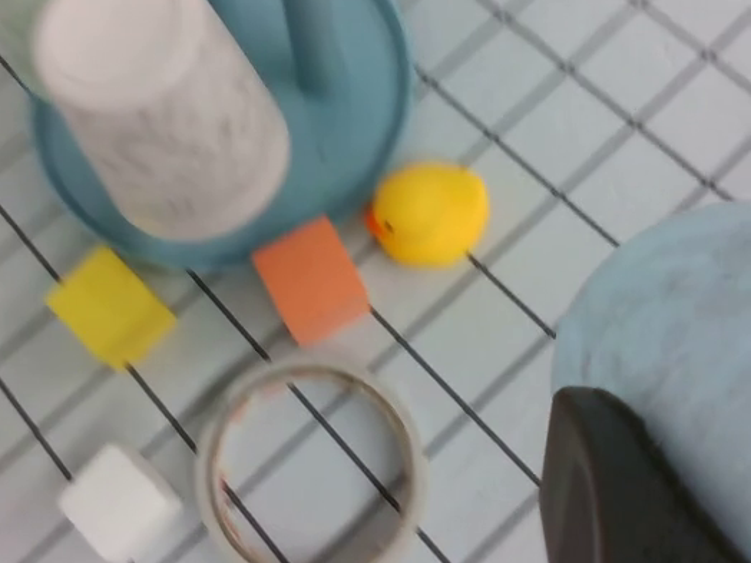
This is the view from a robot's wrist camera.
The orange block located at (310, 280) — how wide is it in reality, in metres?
0.037 metres or so.

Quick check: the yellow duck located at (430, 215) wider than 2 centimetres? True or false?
True

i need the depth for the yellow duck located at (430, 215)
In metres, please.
0.370 metres from the camera.

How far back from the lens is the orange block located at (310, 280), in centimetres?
Estimated at 36.6 centimetres.

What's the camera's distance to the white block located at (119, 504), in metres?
Depth: 0.353 metres.

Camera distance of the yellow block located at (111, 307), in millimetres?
379 millimetres or so.

